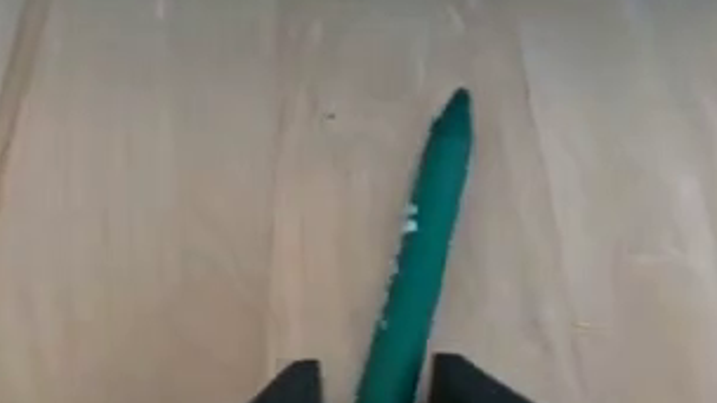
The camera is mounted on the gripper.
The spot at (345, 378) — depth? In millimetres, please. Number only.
85
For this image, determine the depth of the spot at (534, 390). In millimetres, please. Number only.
87
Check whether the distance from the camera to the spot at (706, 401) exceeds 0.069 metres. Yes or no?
Yes
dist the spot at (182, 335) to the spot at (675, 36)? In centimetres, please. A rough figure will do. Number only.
8
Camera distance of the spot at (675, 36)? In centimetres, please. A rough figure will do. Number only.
12
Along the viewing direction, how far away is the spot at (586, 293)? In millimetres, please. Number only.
94
